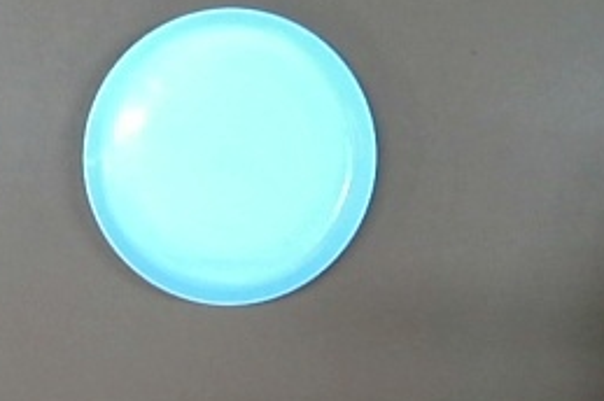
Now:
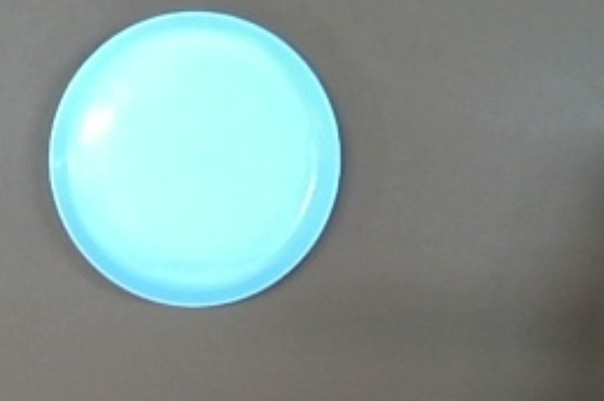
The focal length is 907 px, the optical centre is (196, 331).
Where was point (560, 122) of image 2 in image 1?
[601, 118]
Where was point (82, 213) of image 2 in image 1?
[116, 211]
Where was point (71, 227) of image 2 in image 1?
[104, 225]
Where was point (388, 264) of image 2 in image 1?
[424, 263]
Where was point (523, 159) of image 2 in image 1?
[563, 156]
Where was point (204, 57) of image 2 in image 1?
[238, 53]
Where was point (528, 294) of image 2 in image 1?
[566, 294]
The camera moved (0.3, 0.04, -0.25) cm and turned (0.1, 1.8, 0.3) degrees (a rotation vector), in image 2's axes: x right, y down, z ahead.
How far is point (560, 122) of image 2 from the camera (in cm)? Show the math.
Same point in image 1: (601, 118)
Lens distortion: small
With the camera's turn undone = (601, 118) rotated by (-0.1, -1.8, -0.3) degrees = (566, 120)
Parallax in x = 566 - 560 = 6 px, too small to triangulate
Estimated depth ≈ 59.8 cm
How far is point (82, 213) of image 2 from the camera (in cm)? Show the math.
Same point in image 1: (116, 211)
Lens distortion: small
With the camera's turn undone = (116, 211) rotated by (-0.1, -1.8, -0.3) degrees = (87, 213)
Parallax in x = 87 - 82 = 5 px, too small to triangulate
Estimated depth ≈ 59.0 cm
